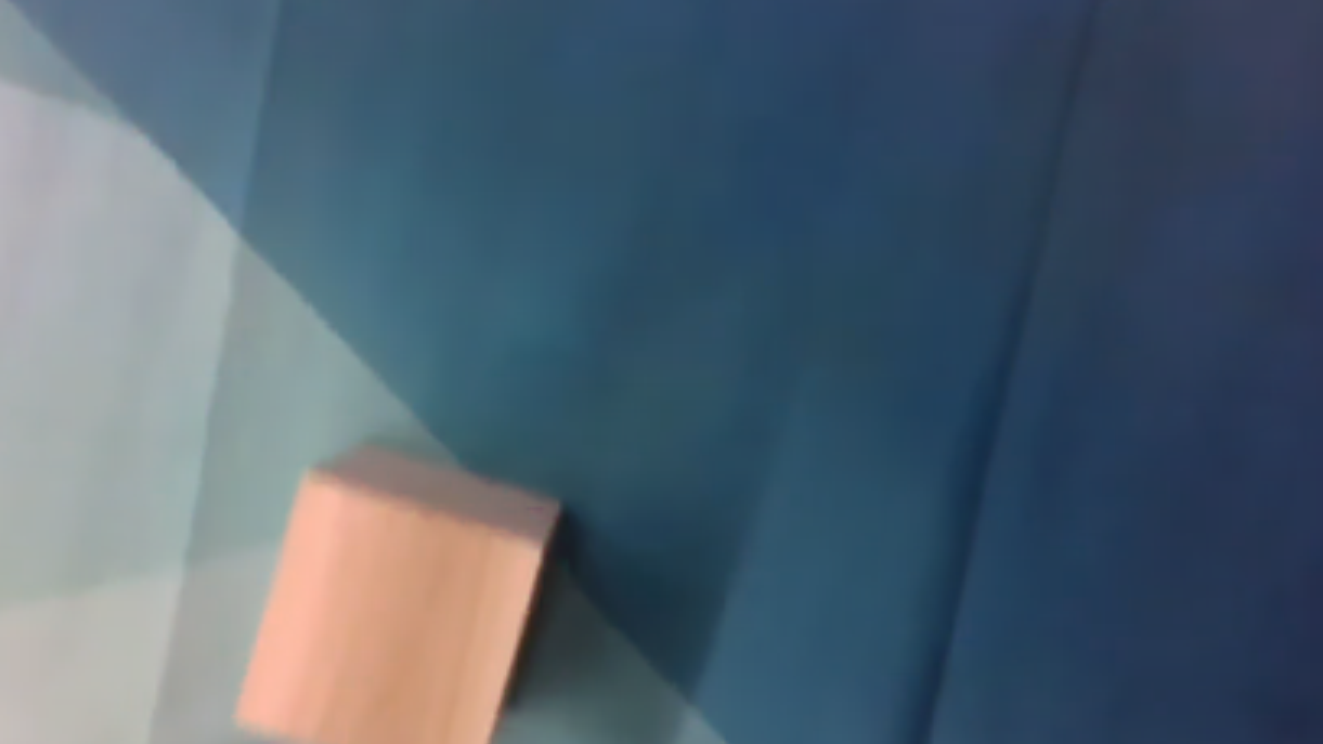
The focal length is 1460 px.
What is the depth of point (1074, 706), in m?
0.39
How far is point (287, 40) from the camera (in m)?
0.38
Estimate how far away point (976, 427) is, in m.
0.38
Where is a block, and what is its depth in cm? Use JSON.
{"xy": [414, 547], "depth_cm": 33.2}
